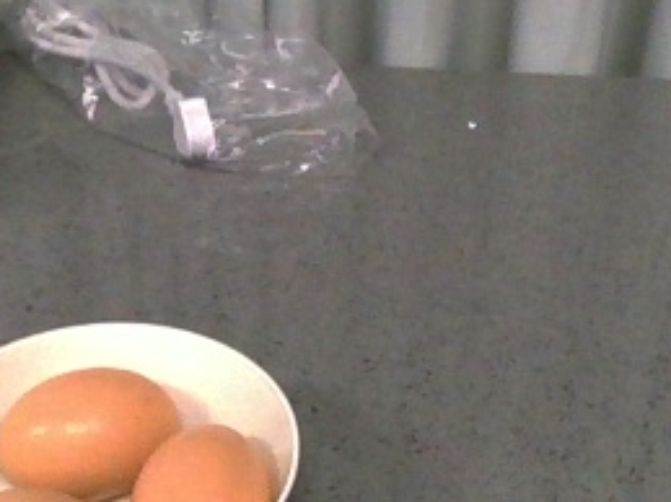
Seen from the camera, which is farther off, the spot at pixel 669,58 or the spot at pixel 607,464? The spot at pixel 669,58
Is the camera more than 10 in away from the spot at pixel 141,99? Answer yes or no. Yes
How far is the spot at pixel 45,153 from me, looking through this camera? 22.1 in
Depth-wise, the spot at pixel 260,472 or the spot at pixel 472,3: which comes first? The spot at pixel 260,472
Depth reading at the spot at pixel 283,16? 26.8 in
